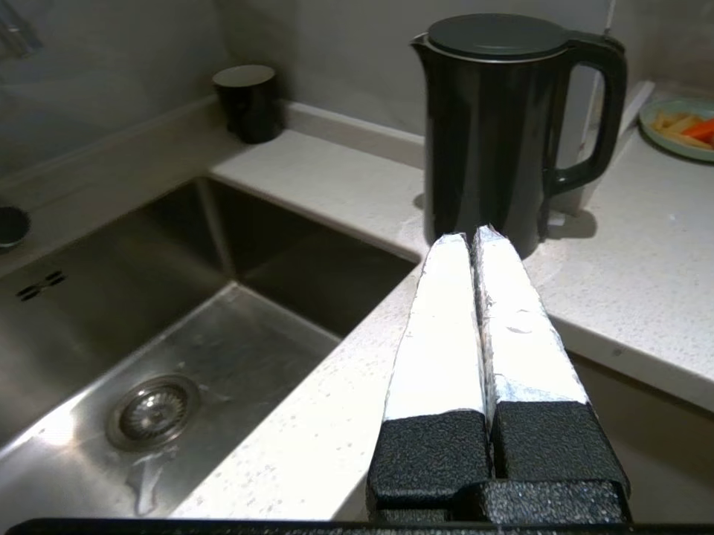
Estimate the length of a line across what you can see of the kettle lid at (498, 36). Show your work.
Real size ≈ 12.4 cm
Edges: (428, 36), (567, 36)
Size in the image = 567 − 428 = 139 px
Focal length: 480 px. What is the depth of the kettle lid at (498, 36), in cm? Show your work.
Depth = focal length × real size / size in the image = 480 × 12.4 / 139 = 42.8 cm
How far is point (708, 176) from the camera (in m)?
0.68
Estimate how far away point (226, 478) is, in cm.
34.9
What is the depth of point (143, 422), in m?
0.64
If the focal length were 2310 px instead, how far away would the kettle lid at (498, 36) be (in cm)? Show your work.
Depth = focal length × real size / size in the image = 2310 × 12.4 / 139 = 206.1 cm
